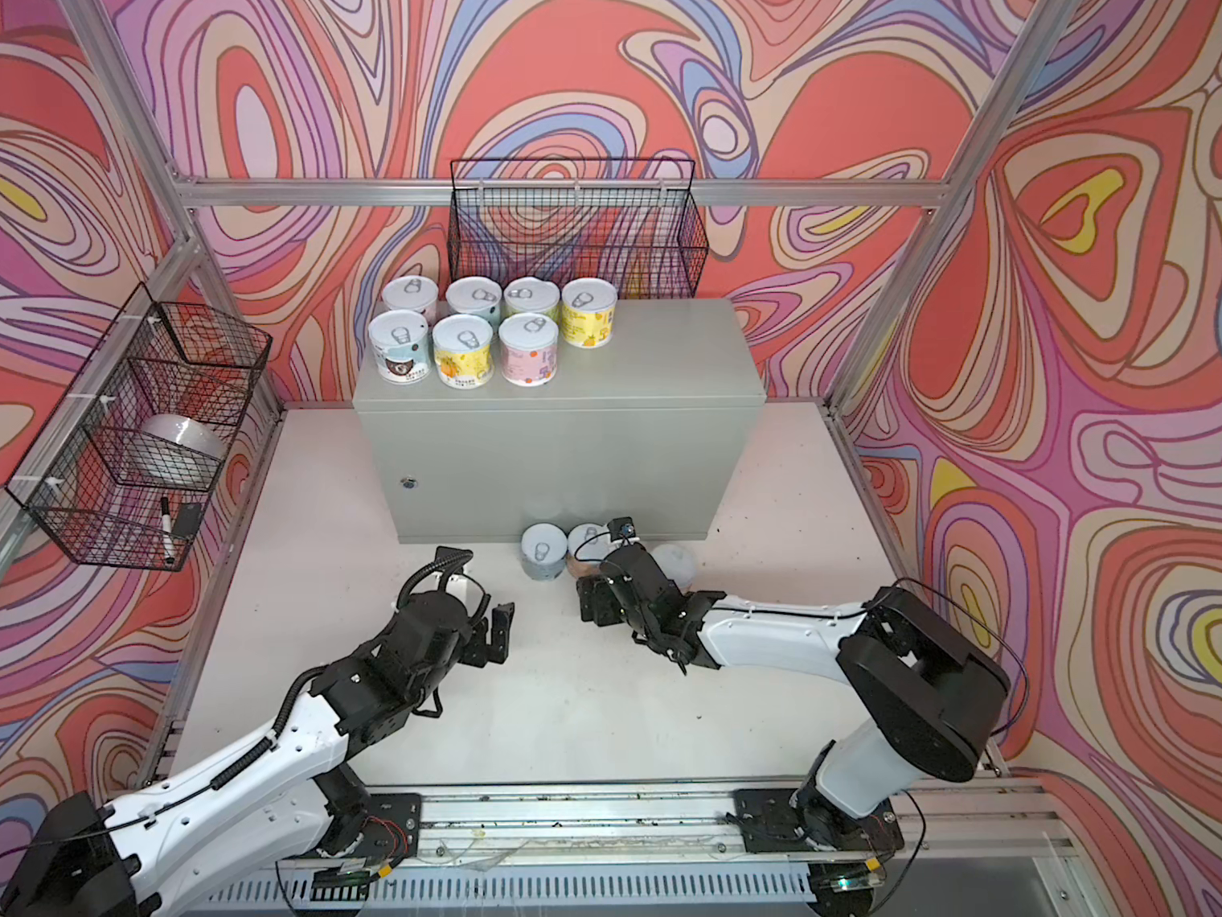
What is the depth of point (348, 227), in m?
0.983
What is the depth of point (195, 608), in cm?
98.4
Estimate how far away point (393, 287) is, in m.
0.807
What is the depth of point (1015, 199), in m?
0.823
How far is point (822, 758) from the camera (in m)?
0.675
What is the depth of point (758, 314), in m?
1.140
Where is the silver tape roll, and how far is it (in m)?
(176, 439), 0.747 m
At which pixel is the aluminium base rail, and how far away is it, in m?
(707, 852), 0.735 m
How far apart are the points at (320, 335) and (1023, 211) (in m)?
1.139
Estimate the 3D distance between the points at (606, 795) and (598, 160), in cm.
92.5
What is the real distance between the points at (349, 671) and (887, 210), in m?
1.066
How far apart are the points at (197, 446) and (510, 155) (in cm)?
62.0
